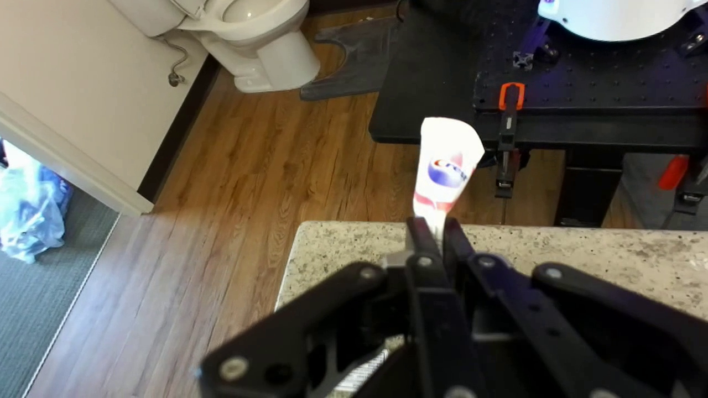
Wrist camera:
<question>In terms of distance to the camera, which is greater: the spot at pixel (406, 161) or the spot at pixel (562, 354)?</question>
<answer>The spot at pixel (406, 161).</answer>
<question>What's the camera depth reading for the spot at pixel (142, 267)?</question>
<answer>Roughly 1.59 metres.</answer>
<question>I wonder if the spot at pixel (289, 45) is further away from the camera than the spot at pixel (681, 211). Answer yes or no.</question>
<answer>Yes.</answer>
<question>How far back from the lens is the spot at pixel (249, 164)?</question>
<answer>Roughly 1.72 metres.</answer>
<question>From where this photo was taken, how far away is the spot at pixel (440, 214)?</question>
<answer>Roughly 0.17 metres.</answer>
